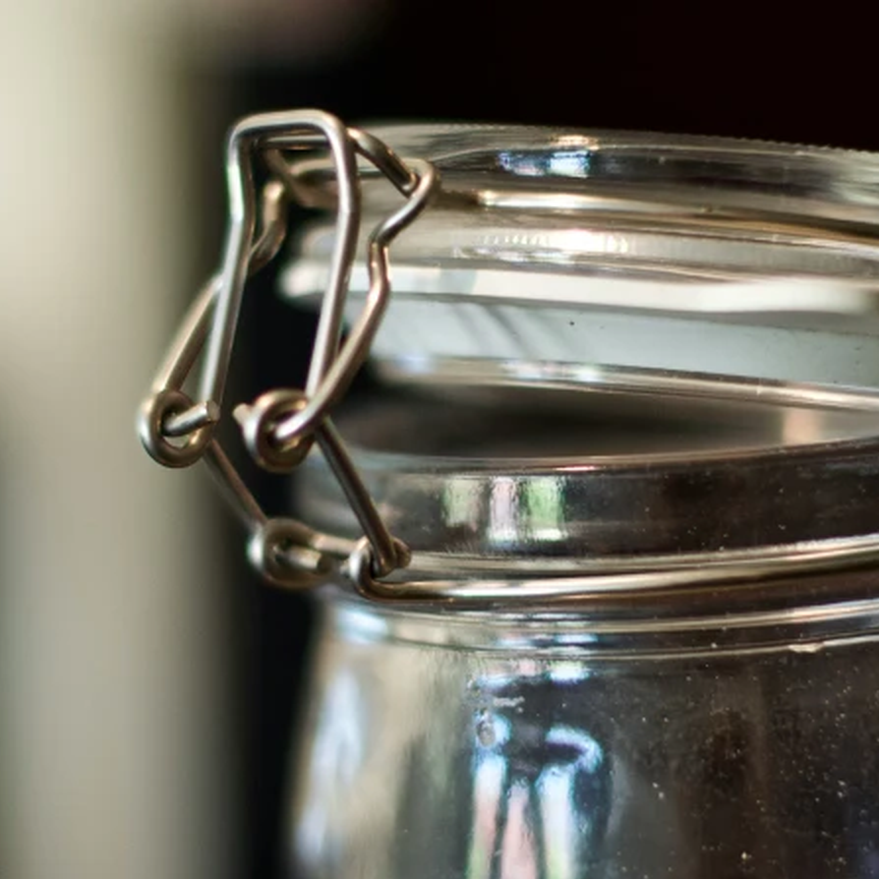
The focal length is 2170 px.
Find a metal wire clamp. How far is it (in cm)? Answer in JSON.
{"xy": [331, 354], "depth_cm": 23.3}
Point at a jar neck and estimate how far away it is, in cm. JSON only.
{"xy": [703, 488], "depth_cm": 24.6}
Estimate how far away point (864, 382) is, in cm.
26.8
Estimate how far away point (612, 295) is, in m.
0.254
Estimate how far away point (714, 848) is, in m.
0.244
